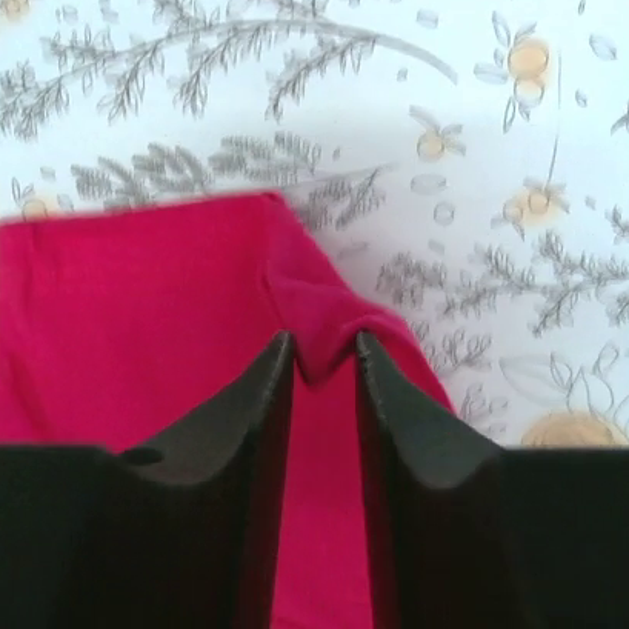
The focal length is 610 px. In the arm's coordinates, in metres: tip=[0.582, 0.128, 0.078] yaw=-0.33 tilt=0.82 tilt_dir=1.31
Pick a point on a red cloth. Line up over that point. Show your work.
Red cloth: pixel (131, 312)
Where the gripper would land: (333, 323)
Error right in the picture ≈ -0.072 m
Error up in the picture ≈ 0.000 m
Picture right, in the arm's axes = (cos(yaw), sin(yaw)) = (cos(-0.33), sin(-0.33)) = (0.946, -0.324)
Picture up, in the arm's axes = (-sin(yaw), cos(yaw)) = (0.324, 0.946)
Move = error right * picture right + error up * picture up = -0.072 * (0.946, -0.324) + 0.000 * (0.324, 0.946) = (-0.068, 0.023) m
New position = tip + move = (0.582, 0.128) + (-0.068, 0.023) = (0.514, 0.151) m
Distance to move = sqrt((-0.068)^2 + 0.023^2) = 0.072 m
Already lined up (within 0.02 m)? 0.072 >= 0.02, so no
